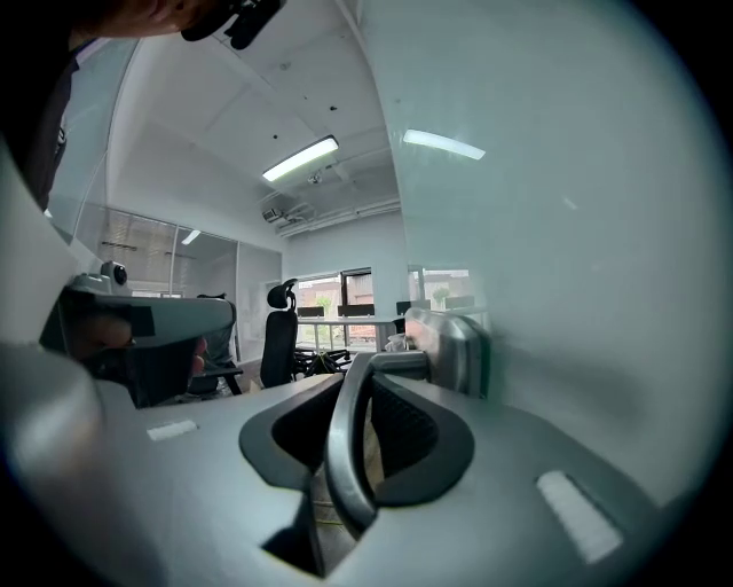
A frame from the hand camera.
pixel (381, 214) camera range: 11 ft
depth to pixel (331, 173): 11 ft
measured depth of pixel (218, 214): 8 ft
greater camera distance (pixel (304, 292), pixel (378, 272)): Pixel (304, 292)
